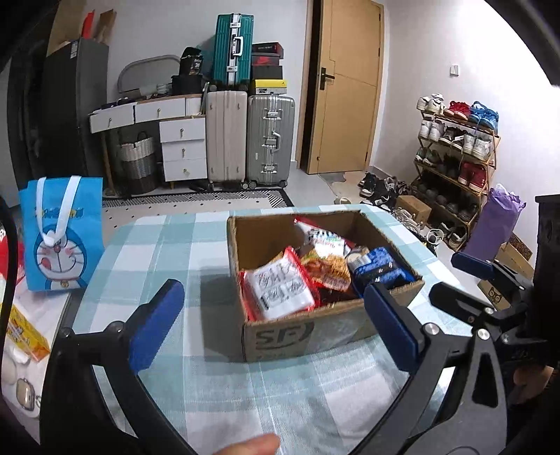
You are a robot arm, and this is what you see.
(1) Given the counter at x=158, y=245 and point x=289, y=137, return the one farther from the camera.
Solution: point x=289, y=137
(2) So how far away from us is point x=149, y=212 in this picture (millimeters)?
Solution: approximately 1720 millimeters
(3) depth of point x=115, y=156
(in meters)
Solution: approximately 1.85 meters
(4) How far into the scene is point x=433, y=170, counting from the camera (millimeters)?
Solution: approximately 1643 millimeters
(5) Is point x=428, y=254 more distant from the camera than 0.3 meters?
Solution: yes
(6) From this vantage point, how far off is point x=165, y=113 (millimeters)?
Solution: approximately 1586 millimeters
